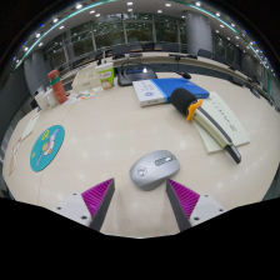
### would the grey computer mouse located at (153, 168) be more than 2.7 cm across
yes

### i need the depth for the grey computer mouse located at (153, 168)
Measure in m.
0.187 m

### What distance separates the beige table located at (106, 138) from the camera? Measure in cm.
28.6 cm

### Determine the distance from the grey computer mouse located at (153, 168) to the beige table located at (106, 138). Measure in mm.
159 mm

